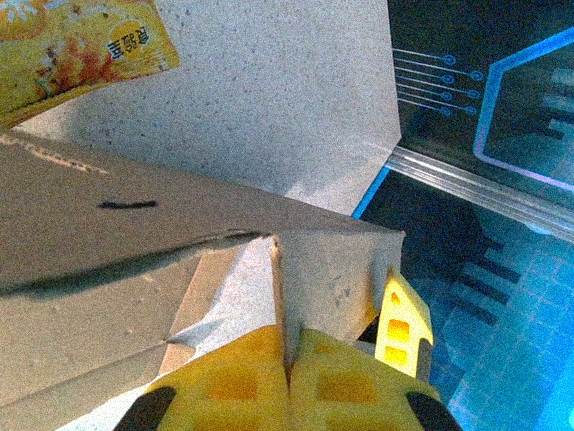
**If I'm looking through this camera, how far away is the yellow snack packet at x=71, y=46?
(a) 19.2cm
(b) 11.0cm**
a

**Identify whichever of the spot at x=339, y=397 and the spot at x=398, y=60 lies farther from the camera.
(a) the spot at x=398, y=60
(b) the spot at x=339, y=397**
a

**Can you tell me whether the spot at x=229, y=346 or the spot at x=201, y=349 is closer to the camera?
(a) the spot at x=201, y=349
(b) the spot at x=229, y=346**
b

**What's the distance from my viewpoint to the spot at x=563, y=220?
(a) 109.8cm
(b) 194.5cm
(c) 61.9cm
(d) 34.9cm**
c

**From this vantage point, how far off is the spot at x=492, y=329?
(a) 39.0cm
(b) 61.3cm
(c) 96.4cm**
b

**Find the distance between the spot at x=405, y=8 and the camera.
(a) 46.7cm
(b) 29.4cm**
a

